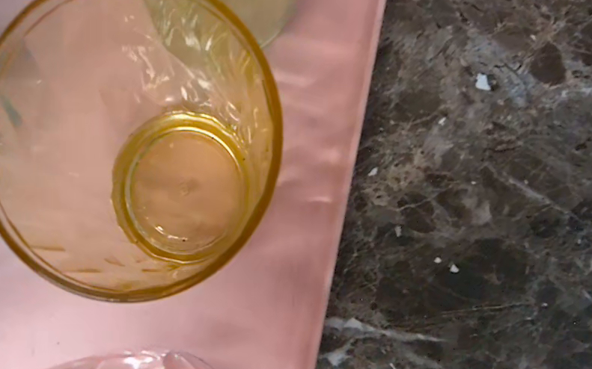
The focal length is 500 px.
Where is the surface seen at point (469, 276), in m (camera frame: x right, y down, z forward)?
(0.077, 0.040, 0.228)

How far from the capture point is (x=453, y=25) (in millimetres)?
246

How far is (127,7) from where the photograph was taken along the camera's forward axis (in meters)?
0.155

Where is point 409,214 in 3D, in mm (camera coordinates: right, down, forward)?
(50, 14, 232)

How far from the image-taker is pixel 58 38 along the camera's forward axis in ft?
0.497

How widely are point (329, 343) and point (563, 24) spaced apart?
0.171 metres

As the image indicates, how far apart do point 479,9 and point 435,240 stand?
0.100m

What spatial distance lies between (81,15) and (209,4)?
4.0cm

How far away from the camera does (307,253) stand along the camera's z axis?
22.5 centimetres

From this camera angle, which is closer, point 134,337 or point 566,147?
point 134,337

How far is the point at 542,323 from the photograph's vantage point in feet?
0.738

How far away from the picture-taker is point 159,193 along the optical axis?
221mm

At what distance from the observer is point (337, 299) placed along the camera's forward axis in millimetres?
224

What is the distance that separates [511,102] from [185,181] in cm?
15.0

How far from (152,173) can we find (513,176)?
16.1 cm

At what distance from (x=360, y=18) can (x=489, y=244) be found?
11.1 centimetres

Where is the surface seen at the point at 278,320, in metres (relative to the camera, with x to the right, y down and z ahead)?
(-0.008, 0.058, 0.220)

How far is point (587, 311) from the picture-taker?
0.227 m

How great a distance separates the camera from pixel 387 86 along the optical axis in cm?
24.1

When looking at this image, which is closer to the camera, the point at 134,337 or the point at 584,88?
the point at 134,337
